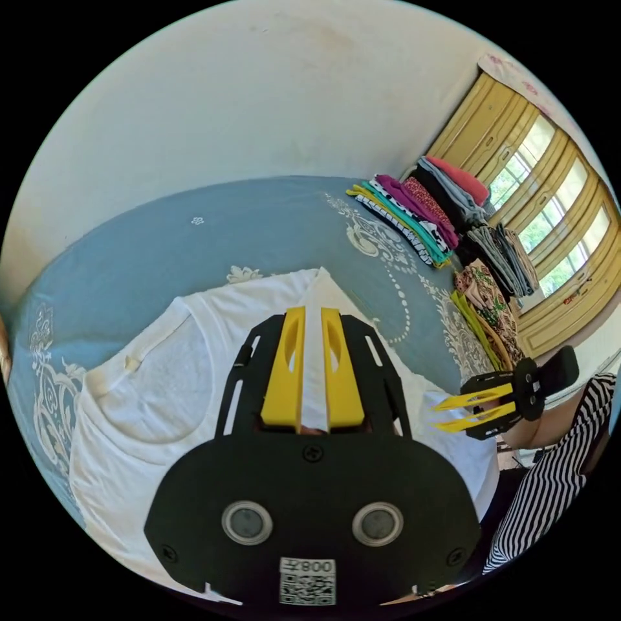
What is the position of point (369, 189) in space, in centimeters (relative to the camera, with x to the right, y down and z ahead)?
(19.6, -44.3, 53.2)

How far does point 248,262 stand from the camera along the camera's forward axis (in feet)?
0.906

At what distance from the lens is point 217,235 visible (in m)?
0.280

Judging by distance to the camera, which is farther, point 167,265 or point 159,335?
point 167,265

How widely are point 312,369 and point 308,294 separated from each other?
0.370ft

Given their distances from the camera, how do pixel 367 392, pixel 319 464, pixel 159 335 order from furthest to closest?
1. pixel 159 335
2. pixel 367 392
3. pixel 319 464

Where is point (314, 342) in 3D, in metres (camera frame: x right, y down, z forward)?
(0.001, 0.036, 0.243)

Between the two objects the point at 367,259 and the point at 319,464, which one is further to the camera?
the point at 367,259

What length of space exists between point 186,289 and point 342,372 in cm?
24.4

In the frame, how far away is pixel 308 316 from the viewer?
0.267 metres

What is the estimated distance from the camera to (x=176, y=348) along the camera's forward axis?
6.87 inches

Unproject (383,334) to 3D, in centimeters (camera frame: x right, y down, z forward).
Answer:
(12.6, 3.5, 31.2)

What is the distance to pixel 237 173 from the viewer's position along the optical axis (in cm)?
38.3

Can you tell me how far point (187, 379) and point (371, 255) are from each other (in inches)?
17.22

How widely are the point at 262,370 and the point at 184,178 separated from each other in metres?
0.503

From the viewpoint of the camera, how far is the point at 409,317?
1.177 ft

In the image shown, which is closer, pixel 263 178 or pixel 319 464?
pixel 319 464

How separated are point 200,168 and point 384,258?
523mm

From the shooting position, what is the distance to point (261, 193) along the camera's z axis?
391 millimetres

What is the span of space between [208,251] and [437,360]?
1.610 feet

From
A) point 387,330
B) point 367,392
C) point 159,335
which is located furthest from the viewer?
point 387,330

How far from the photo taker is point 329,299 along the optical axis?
0.930 ft

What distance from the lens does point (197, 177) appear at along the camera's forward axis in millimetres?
317
